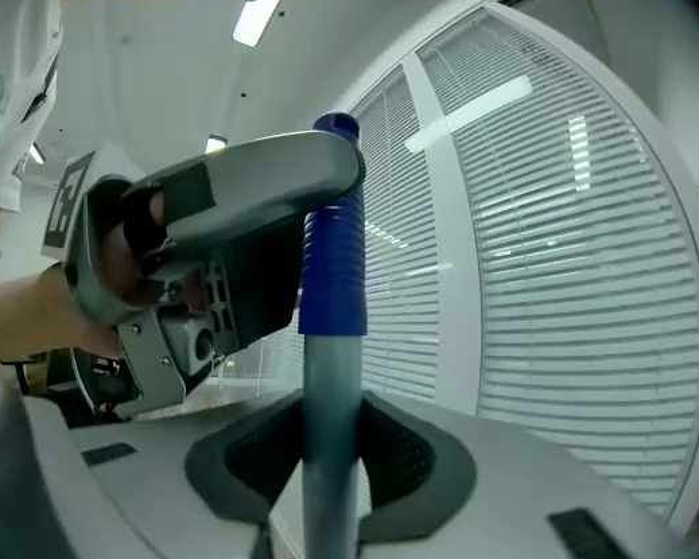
From the viewpoint of this photo, the point at (384, 224) is 648 mm away.
The range from the camera to the point at (403, 198) is 605 mm.
Of the pair the point at (419, 311) and the point at (508, 311), the one farther out is the point at (419, 311).
The picture puts the point at (226, 134) at a depth of 2301 mm.
From the point at (371, 272) to the point at (384, 224) it is 163 mm.
Out of the point at (442, 400) and the point at (371, 272), the one further from the camera is the point at (371, 272).
The distance separating the point at (403, 198) and the point at (226, 134) is roughly 3147 mm.
